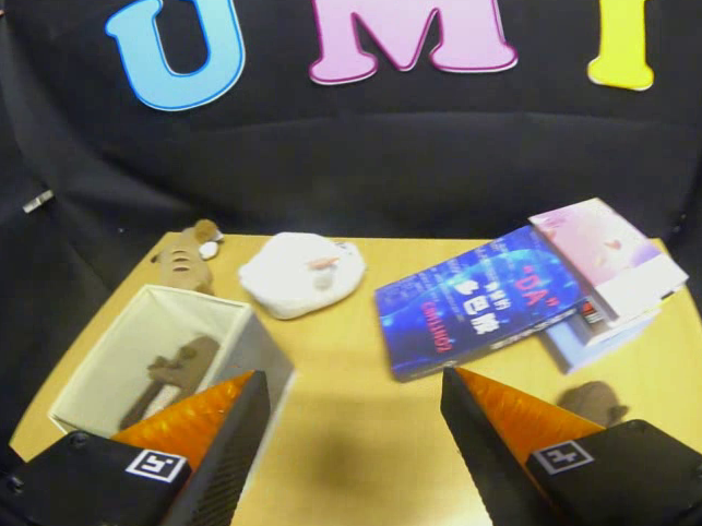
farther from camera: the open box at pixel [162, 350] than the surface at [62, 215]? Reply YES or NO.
NO

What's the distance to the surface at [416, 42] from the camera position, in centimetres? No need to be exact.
48 cm or so.

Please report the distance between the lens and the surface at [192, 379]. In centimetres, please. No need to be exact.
The surface at [192, 379] sits about 46 cm away.

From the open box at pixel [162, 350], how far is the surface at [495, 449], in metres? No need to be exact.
Roughly 0.53 m.

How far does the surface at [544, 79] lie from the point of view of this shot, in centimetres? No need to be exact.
Roughly 49 cm.

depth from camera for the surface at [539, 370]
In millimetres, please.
424 mm, roughly.

